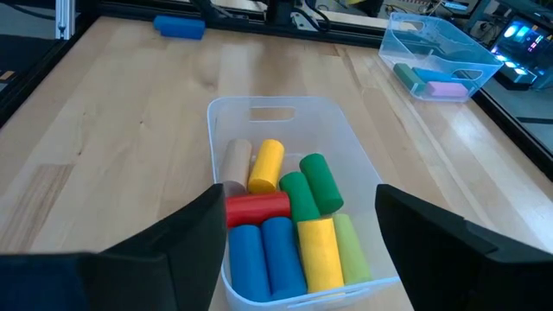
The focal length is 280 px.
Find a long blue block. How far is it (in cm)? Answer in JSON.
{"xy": [248, 268], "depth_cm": 21.8}
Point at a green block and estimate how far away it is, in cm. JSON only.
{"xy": [411, 80], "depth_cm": 49.9}
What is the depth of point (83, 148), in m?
0.31
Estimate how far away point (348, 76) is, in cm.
51.8
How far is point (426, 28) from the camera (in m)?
0.61
